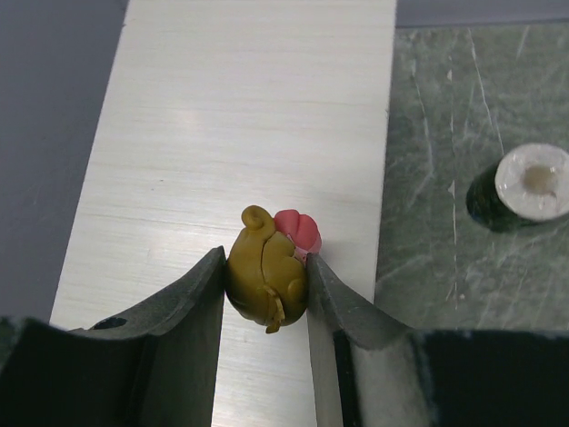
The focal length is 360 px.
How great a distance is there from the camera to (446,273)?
0.524m

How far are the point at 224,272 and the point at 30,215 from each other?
1.345 feet

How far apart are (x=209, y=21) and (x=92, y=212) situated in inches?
6.26

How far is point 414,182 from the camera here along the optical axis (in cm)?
55.9

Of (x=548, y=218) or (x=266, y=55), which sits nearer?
(x=266, y=55)

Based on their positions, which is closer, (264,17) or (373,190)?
(373,190)

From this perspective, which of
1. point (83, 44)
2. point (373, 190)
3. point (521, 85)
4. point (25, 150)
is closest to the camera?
point (373, 190)

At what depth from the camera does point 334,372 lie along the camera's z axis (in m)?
0.065

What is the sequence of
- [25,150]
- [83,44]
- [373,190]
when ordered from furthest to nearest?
[83,44] > [25,150] > [373,190]

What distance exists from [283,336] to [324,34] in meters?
0.198

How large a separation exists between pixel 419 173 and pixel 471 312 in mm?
219

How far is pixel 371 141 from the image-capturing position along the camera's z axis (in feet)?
0.726

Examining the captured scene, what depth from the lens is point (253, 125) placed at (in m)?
0.235

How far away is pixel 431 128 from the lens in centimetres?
57.4

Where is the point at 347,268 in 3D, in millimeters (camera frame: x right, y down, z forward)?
(37, 32, 206)

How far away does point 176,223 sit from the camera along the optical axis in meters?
0.227

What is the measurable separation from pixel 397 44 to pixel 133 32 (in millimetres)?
494

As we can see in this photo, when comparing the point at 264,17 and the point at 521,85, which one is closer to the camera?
the point at 264,17

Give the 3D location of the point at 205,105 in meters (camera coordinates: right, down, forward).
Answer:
(-0.054, -0.074, 0.243)

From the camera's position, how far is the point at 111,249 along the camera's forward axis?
0.229 m

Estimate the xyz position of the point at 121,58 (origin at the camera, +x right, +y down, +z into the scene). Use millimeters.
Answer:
(-120, -114, 260)

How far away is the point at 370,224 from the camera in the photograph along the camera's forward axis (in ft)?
0.689

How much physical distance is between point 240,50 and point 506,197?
14.58 inches
